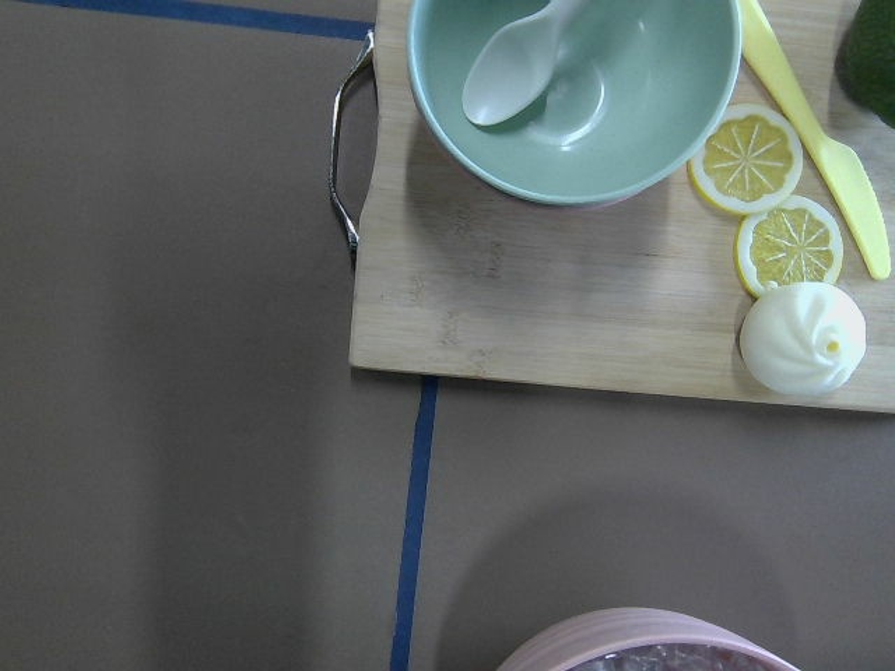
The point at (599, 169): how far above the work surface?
5.4 centimeters

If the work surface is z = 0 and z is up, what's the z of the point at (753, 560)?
0.0 centimeters

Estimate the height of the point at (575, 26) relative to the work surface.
5.4 centimeters

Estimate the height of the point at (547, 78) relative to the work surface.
4.5 centimeters

